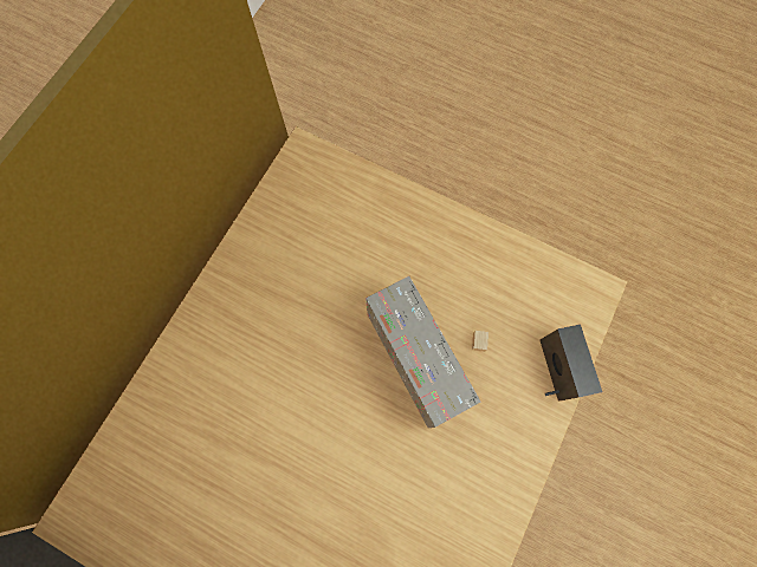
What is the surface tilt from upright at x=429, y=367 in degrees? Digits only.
90

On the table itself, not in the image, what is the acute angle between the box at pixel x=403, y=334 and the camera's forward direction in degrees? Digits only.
27

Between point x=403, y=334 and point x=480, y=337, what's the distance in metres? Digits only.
0.190

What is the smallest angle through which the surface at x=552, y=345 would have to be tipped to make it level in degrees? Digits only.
90

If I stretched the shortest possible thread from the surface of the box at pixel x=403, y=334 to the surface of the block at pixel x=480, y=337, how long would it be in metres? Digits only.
0.061

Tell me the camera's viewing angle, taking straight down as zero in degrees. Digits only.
16

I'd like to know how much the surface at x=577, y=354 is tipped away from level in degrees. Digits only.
0

